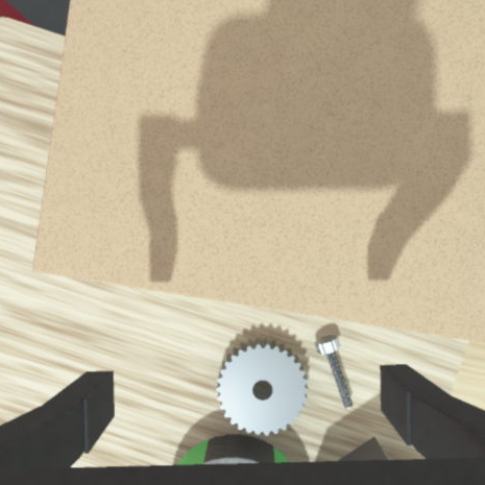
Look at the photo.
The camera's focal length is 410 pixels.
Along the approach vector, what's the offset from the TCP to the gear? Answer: 97 millimetres
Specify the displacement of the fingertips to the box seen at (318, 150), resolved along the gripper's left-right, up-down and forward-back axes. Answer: right: 35 millimetres / up: 95 millimetres / forward: 60 millimetres
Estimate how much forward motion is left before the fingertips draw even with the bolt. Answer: 98 millimetres
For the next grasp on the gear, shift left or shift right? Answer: right
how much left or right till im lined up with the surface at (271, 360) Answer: right: 15 millimetres
